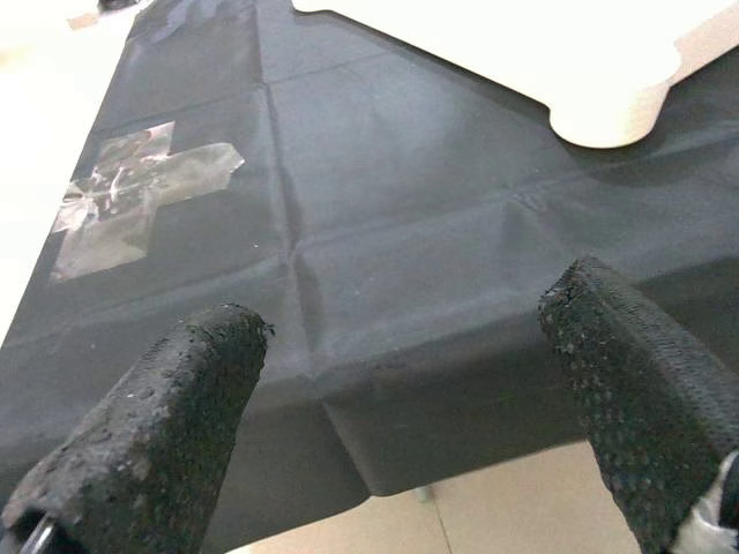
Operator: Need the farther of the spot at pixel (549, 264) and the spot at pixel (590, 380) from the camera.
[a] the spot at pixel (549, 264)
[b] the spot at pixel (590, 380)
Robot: a
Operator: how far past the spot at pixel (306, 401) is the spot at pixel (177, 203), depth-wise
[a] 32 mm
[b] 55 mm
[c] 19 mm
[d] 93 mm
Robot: d
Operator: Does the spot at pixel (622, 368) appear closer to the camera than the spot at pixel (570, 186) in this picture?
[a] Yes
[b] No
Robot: a
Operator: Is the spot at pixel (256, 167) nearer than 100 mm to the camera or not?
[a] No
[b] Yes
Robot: a
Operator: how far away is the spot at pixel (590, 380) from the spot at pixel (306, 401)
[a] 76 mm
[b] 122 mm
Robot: b
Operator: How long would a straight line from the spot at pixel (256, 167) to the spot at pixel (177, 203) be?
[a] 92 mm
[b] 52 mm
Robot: b
